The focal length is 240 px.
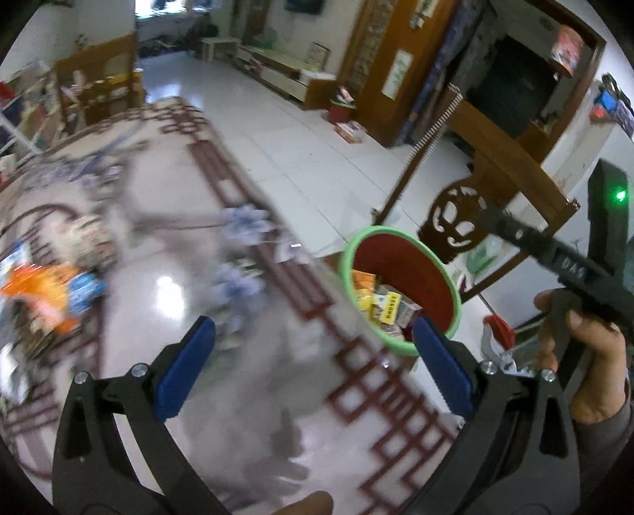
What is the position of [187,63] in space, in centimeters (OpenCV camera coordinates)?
(-220.8, -319.4, 284.9)

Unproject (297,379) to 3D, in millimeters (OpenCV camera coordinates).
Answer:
(-16, 122, 204)

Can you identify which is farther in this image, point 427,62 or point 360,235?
point 427,62

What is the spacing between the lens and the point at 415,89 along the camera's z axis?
5.592ft

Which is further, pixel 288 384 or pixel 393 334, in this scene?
pixel 393 334

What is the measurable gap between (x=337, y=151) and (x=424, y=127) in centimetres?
117.0

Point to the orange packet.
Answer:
(52, 295)

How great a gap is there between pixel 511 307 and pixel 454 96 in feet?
5.369

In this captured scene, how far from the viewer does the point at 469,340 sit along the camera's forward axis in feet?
3.728

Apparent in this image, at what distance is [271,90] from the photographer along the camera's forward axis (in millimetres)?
2431

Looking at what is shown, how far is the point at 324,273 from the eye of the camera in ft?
0.926

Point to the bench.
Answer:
(218,41)

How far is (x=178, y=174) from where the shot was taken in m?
0.315

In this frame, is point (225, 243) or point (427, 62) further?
point (427, 62)

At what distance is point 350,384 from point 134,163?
44.5cm

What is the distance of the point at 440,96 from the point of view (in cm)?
190.3

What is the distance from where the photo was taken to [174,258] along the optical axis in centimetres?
24.1

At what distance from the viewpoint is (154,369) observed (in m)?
0.066
